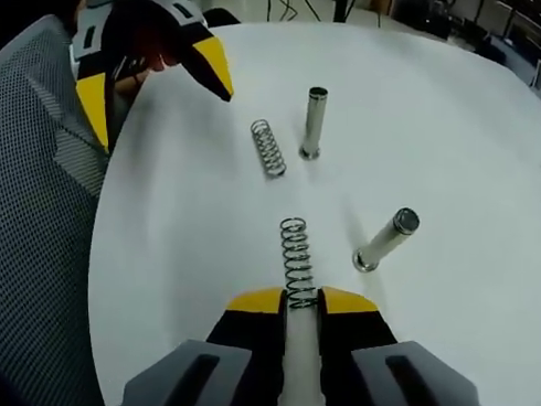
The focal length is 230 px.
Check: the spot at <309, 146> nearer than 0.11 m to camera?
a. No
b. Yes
a
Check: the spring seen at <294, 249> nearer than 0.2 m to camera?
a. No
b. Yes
b
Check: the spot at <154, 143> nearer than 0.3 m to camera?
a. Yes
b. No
a
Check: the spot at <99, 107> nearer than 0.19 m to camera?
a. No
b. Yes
b
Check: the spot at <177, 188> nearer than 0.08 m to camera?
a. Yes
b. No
b
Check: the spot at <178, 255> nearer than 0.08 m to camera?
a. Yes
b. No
b
